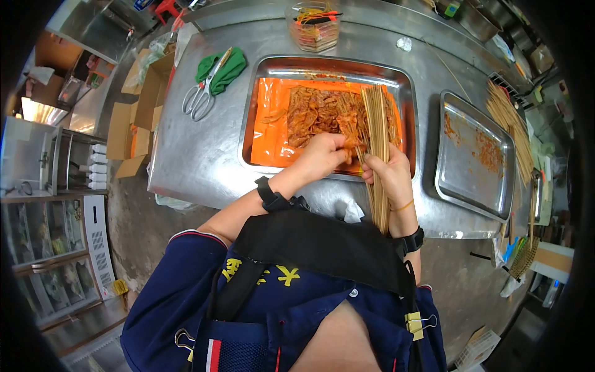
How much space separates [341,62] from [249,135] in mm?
288

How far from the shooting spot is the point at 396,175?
25.9 centimetres

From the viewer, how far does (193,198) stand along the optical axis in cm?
45.0

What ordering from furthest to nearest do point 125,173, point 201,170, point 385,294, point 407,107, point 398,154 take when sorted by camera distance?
point 125,173
point 201,170
point 407,107
point 398,154
point 385,294

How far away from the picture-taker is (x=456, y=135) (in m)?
0.366

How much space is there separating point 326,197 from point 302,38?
398 mm

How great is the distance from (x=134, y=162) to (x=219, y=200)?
0.985 metres

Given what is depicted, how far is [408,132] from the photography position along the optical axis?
365mm

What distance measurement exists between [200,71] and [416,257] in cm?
70.4

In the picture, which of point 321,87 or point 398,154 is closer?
point 398,154

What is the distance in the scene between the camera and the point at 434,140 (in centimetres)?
38.1

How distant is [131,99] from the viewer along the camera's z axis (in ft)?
4.508

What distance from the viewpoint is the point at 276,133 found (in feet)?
1.357

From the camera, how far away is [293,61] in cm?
40.1

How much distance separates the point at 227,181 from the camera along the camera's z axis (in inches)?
17.01

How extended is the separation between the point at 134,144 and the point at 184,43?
965 millimetres

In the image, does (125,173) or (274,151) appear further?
(125,173)

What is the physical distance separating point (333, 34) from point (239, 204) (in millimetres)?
461

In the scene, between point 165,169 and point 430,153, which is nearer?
point 430,153

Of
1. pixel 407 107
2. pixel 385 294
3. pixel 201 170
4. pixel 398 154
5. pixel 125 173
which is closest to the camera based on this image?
pixel 385 294

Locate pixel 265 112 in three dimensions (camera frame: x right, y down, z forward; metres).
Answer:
(-0.059, -0.166, 0.424)

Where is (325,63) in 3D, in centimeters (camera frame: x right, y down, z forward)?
(8.3, -29.2, 39.0)

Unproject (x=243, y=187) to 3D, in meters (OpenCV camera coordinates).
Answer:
(-0.107, 0.008, 0.428)
